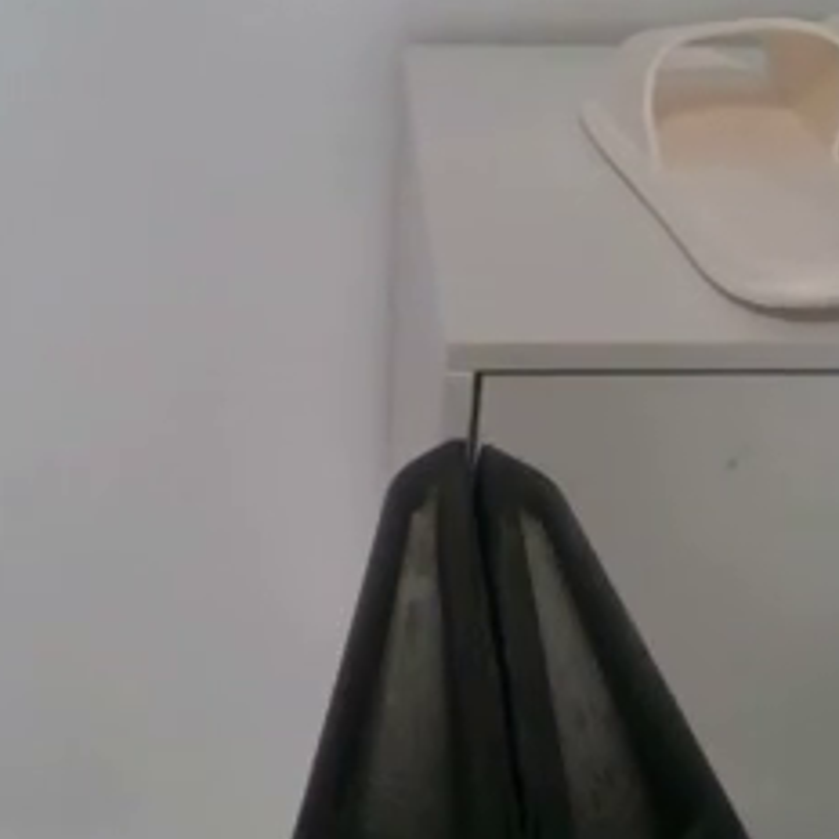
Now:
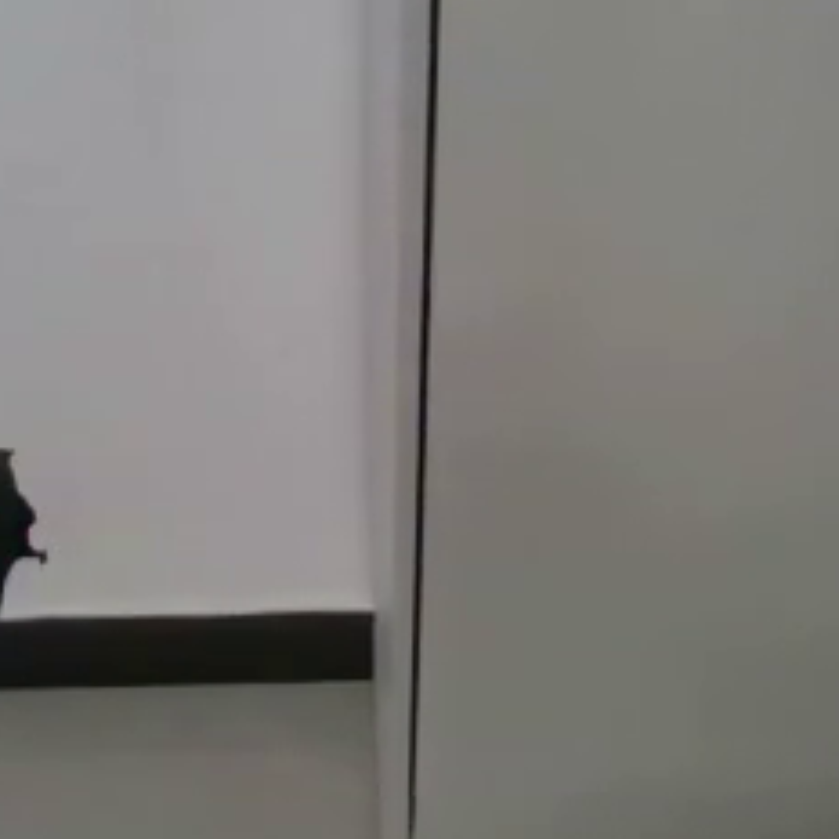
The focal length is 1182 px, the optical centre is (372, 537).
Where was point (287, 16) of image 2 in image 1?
[317, 458]
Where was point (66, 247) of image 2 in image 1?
[113, 618]
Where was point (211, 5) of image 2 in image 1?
[250, 451]
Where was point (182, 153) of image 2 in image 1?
[219, 554]
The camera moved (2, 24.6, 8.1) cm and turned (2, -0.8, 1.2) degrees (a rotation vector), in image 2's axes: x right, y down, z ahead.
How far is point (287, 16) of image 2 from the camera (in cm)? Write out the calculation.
Same point in image 1: (317, 458)
Lens distortion: small
Without the rotation = (317, 458) rotated by (-2, 0.8, -1.2) degrees = (332, 500)
Shift in y = 500 − 16 = 484 px
Pixels from centre = 500 − 537 = -37 px
Depth = (focal length × move down − pixels from centre × move ahead) / shift = (1182 × 24.6 − (-37) × 8.1) / 484 = (29077.2 − (-299.7)) / 484 = 29376.9 / 484 = 60.7 cm
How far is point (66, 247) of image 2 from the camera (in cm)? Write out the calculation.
Same point in image 1: (113, 618)
Lens distortion: small
Without the rotation = (113, 618) rotated by (-2, 0.8, -1.2) degrees = (132, 665)
Shift in y = 665 − 247 = 418 px
Pixels from centre = 665 − 537 = 128 px
Depth = (focal length × move down − pixels from centre × move ahead) / shift = (1182 × 24.6 − 128 × 8.1) / 418 = (29077.2 − 1036.8) / 418 = 28040.4 / 418 = 67.1 cm
